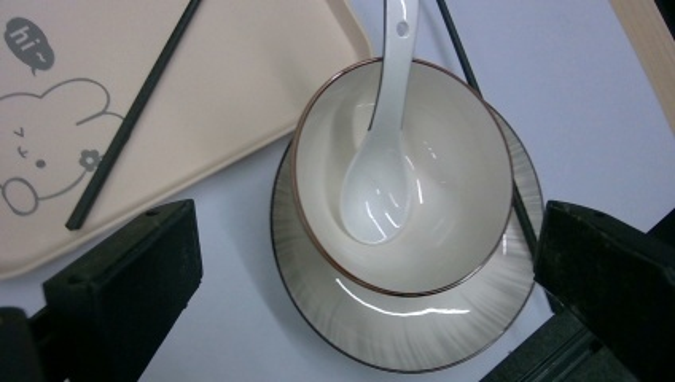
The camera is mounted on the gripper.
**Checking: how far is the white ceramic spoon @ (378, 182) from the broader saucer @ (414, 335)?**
0.101 m

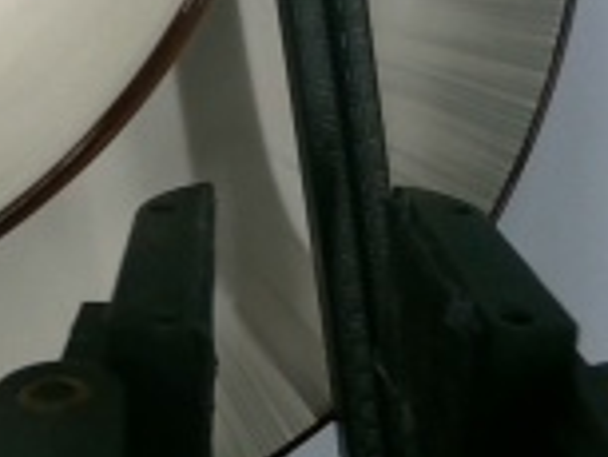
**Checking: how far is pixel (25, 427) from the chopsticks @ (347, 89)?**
0.052 m

